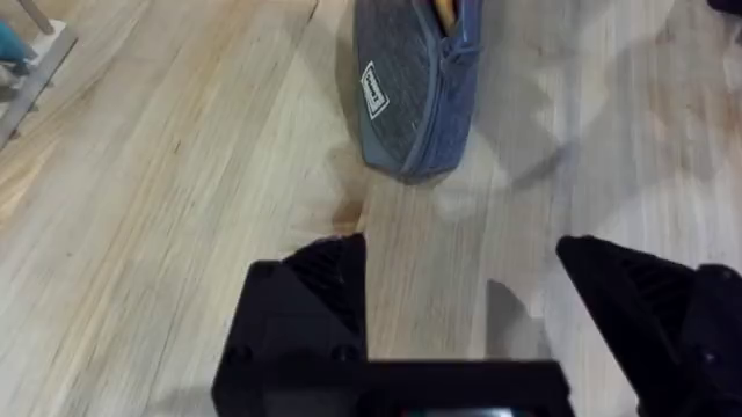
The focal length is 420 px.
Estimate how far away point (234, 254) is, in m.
0.287
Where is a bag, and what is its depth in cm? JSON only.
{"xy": [415, 61], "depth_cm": 26.3}
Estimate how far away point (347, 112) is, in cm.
34.3
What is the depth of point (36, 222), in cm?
28.4
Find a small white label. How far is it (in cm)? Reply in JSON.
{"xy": [377, 100], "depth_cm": 29.6}
